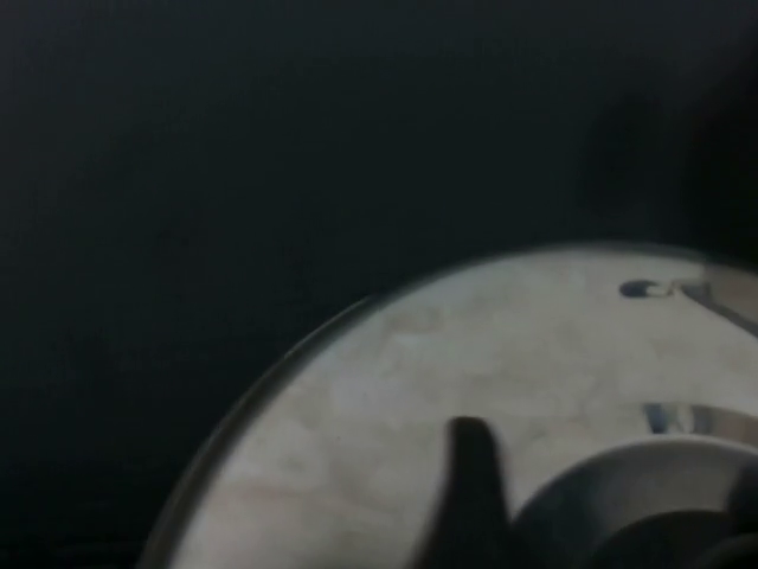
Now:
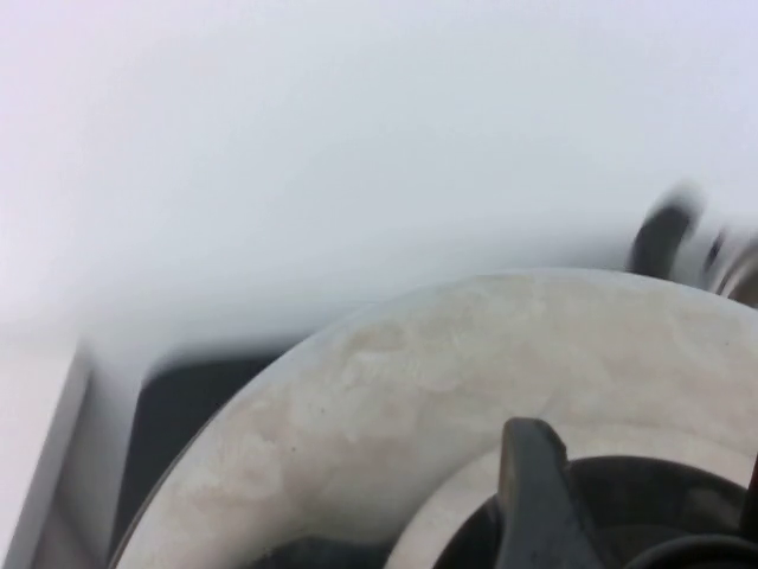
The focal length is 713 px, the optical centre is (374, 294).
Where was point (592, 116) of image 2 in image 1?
out of view
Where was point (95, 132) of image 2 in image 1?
out of view
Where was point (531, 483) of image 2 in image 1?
on the gripper
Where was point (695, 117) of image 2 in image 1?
out of view
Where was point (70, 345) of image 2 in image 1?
out of view
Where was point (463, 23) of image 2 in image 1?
out of view
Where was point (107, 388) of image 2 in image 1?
out of view
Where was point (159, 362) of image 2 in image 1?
out of view
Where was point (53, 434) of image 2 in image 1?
out of view
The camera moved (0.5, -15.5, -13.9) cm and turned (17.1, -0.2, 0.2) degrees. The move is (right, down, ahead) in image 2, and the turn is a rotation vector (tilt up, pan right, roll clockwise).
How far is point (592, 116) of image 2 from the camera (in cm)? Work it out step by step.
In image 1: out of view, so can't triangulate
Depth by eye ≈ 44.1 cm
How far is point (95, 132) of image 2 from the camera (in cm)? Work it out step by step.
In image 1: out of view, so can't triangulate
Depth by eye ≈ 43.2 cm
